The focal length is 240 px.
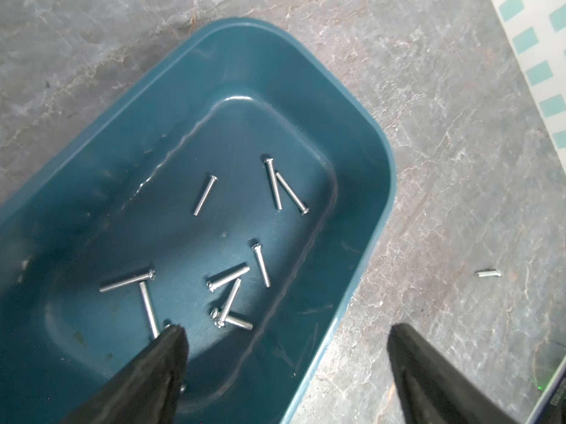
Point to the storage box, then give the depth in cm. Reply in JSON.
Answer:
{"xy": [356, 176], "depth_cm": 20.4}

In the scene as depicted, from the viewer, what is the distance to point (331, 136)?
201 millimetres

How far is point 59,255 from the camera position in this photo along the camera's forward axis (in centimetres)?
14.4

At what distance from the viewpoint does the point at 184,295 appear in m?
0.174

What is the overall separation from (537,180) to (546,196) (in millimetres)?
28

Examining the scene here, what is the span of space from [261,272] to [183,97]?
132 millimetres

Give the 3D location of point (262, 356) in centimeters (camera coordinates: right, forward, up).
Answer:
(-1.5, 17.1, -9.6)

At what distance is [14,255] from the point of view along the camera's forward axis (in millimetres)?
113

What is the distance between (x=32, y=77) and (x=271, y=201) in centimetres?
18.5

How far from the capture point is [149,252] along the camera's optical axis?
0.554 ft

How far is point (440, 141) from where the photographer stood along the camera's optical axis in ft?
0.957

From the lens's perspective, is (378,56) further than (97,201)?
Yes

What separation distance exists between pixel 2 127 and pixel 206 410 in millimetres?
220

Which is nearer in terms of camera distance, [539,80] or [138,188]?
[138,188]

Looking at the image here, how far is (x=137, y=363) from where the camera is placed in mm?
74

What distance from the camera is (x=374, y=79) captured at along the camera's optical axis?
0.873 feet

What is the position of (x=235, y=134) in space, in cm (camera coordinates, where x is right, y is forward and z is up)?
(-4.0, 19.8, 6.1)
